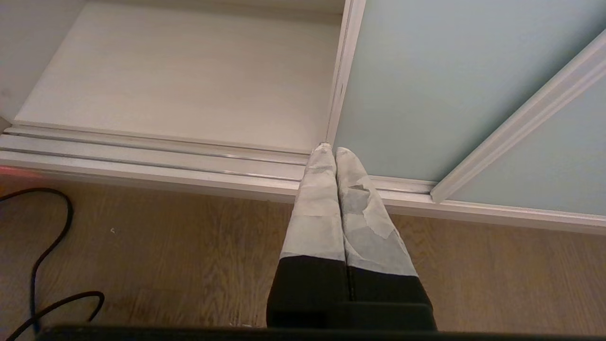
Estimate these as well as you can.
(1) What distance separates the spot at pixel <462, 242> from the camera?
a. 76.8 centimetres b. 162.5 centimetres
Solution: a
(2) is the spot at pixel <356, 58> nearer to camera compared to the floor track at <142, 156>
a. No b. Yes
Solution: b
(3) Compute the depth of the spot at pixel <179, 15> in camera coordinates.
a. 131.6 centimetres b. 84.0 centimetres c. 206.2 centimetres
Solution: b
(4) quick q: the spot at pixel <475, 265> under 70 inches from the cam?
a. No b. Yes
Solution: b
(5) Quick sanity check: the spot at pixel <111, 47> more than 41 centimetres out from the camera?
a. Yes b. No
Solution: a
